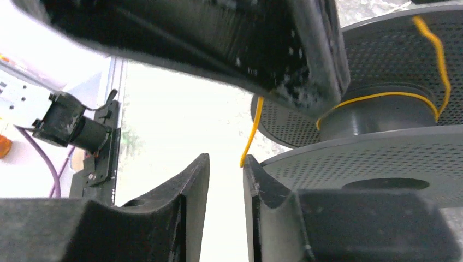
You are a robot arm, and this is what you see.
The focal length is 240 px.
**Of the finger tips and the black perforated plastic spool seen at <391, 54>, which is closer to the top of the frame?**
The black perforated plastic spool seen at <391, 54> is closer to the top edge than the finger tips.

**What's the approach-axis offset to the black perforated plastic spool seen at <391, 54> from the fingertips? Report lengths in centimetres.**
Something like 3.9 centimetres.

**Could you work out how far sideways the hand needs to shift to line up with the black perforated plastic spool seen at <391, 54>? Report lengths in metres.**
Estimate: 0.096 metres right.

